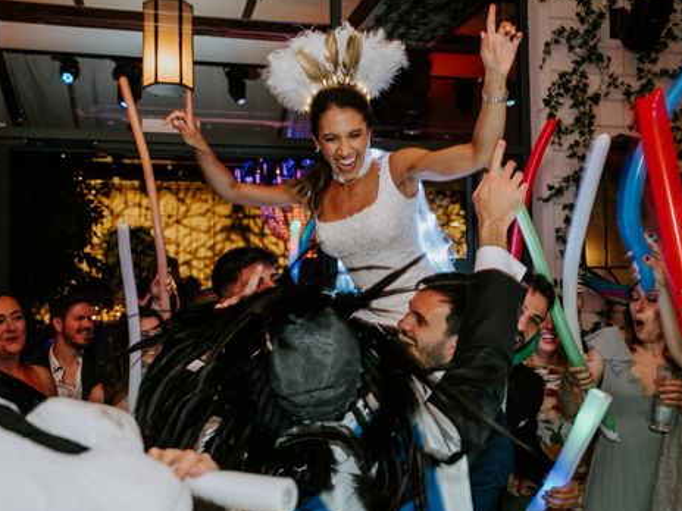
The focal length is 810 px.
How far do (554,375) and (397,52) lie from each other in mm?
1533

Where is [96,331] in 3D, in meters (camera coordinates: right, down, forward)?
(-1.26, 0.39, 4.14)

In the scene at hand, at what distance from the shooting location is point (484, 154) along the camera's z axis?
2.78m

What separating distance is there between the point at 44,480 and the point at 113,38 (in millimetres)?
6674

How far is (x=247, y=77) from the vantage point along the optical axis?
7265 mm

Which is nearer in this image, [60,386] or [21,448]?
[21,448]

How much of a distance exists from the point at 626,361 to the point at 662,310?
1.47 ft

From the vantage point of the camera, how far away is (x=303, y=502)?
1.39m

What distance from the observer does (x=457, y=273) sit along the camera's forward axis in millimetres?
2288

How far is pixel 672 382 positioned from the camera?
9.49 ft

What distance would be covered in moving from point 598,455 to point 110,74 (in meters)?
5.86

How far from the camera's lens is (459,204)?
28.2ft

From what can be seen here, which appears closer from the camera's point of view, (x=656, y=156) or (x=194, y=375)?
(x=194, y=375)

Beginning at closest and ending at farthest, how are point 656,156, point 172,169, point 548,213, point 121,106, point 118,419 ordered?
point 118,419, point 656,156, point 548,213, point 121,106, point 172,169

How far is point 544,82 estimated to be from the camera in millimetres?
5743

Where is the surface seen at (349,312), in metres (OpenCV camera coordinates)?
(0.02, 0.11, 1.55)

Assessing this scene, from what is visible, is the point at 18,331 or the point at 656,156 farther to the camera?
the point at 18,331

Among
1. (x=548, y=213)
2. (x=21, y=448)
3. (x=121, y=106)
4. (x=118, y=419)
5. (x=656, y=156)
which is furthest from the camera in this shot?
(x=121, y=106)

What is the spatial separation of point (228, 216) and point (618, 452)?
9.30m

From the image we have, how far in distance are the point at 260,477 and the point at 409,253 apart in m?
2.63

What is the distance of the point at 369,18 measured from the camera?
19.3ft

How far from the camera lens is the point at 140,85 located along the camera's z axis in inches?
285

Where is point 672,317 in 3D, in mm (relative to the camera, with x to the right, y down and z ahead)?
(1104, 208, 2740)
